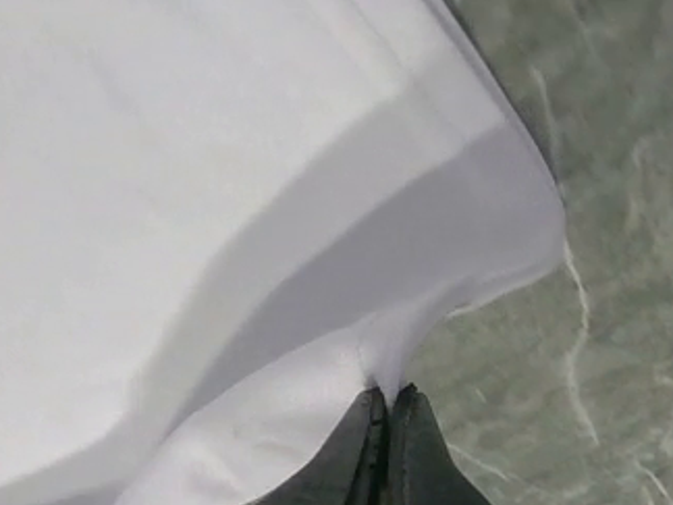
**Question:** I want to know how far the spot at pixel x=455, y=348 is from the camera. (in metres) Return JSON.
**Answer:** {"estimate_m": 0.219}

**Question:** Is the spot at pixel x=356, y=435 more in the foreground than the spot at pixel x=144, y=213? Return JSON.
**Answer:** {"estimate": true}

**Question:** Is it the spot at pixel x=233, y=483 or the spot at pixel x=576, y=402 that's farther from the camera? Return JSON.
**Answer:** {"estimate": "spot at pixel x=233, y=483"}

**Question:** Camera-to-spot at pixel x=559, y=142 range (metres)? Return JSON.
**Answer:** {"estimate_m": 0.170}

